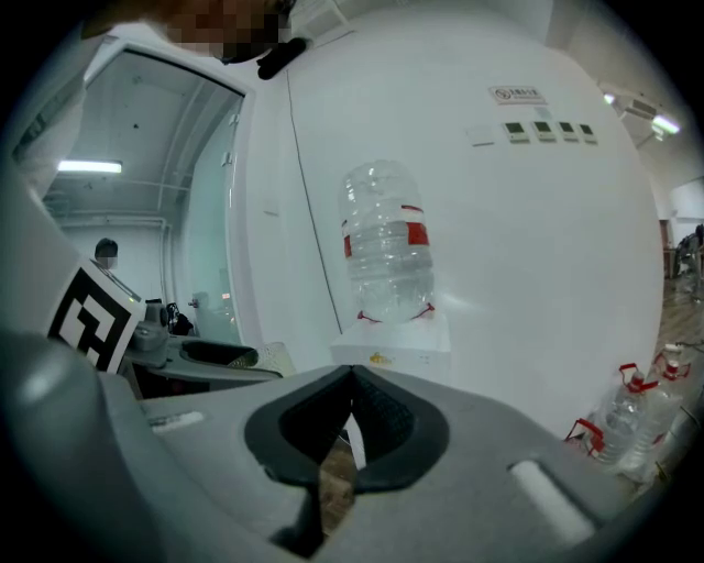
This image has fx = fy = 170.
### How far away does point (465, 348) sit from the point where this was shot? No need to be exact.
About 0.51m from the camera.

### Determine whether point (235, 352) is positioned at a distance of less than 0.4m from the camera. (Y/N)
Y

